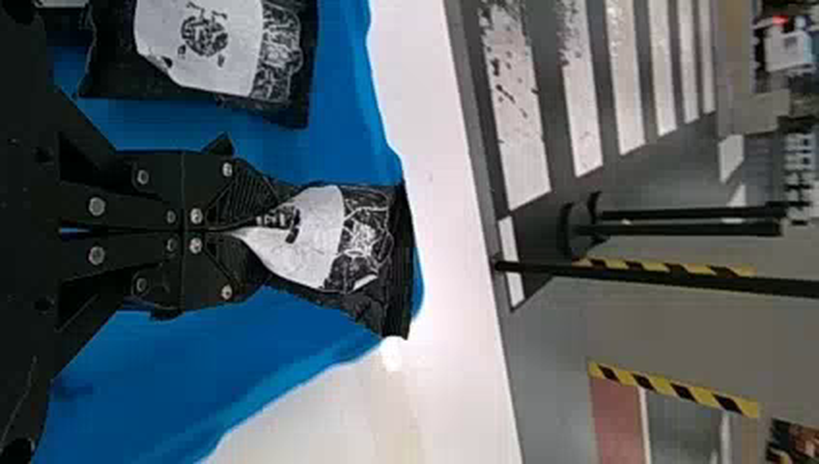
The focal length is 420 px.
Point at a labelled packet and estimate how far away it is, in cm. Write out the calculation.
Position in the image: (226, 53)
Edge pixels: (96, 41), (313, 65)
Span in pixels = sqrt((313 - 96)^2 + (65 - 41)^2) = 218 px
Real span: about 11.8 cm
Distance from the camera = focal length * real span / span in pixels = 420 * 11.8 / 218 = 22.7 cm
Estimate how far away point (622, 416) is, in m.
2.930
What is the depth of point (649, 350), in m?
2.207
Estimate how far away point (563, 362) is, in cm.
229.8
